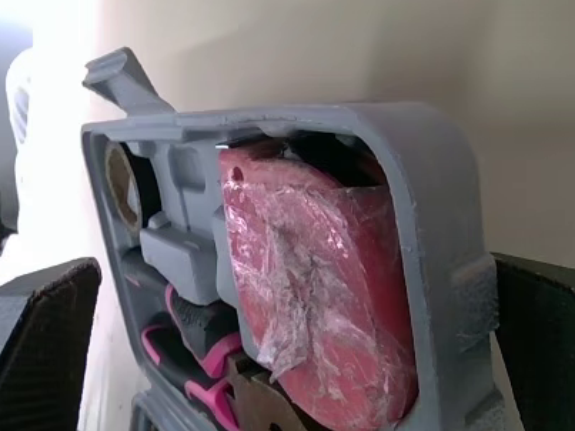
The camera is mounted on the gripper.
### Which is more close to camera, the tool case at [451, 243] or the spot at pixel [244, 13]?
The tool case at [451, 243].

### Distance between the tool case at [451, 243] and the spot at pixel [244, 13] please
Approx. 177 mm.

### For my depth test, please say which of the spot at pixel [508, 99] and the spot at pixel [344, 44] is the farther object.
The spot at pixel [344, 44].

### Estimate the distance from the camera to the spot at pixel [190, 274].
Approx. 181 mm.

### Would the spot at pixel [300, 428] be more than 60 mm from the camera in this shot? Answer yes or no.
Yes.

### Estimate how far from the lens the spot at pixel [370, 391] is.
Approx. 99 mm.

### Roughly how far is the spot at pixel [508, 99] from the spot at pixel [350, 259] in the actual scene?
Approx. 60 mm.

